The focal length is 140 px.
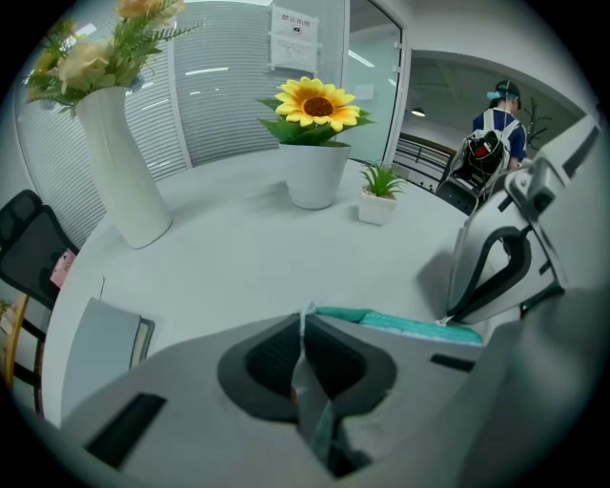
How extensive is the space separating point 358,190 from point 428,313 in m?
0.265

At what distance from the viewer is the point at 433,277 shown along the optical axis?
134 millimetres

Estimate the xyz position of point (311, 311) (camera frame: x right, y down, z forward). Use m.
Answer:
(0.007, 0.062, 0.122)

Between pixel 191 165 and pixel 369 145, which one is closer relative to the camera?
pixel 191 165

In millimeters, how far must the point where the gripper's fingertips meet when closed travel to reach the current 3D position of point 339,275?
47

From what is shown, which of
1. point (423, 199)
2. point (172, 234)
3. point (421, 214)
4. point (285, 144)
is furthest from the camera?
point (423, 199)

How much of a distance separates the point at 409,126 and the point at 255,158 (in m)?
2.988

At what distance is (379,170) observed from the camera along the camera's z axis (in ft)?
0.545

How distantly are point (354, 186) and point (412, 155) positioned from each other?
2.835 meters

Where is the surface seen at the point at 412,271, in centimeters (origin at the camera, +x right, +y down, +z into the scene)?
(12.7, 3.4, 14.3)

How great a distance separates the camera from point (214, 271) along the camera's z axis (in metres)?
0.142

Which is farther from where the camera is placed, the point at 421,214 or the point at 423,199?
the point at 423,199

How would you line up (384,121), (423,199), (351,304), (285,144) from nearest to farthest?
(351,304)
(285,144)
(423,199)
(384,121)

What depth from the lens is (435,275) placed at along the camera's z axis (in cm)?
13.5

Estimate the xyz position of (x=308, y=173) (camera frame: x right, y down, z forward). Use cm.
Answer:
(0.7, -9.1, 18.0)

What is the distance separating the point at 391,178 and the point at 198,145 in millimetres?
941

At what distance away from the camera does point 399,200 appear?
271 millimetres

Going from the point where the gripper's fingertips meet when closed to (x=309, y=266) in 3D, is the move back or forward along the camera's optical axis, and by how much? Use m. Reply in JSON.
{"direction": "forward", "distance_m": 0.041}

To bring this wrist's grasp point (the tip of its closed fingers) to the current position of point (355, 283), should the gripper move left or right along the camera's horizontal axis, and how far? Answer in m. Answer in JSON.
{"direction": "right", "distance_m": 0.044}

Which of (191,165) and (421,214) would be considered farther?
(191,165)

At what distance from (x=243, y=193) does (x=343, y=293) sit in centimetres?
26.5

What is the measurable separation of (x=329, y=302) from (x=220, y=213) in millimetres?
221

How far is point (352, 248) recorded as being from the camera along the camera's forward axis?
0.555 ft

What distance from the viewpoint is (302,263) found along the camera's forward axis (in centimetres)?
15.3

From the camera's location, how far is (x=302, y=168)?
176mm

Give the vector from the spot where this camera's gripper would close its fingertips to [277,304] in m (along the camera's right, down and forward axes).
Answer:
(-0.030, 0.002, 0.010)

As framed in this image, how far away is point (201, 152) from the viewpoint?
63.8 centimetres
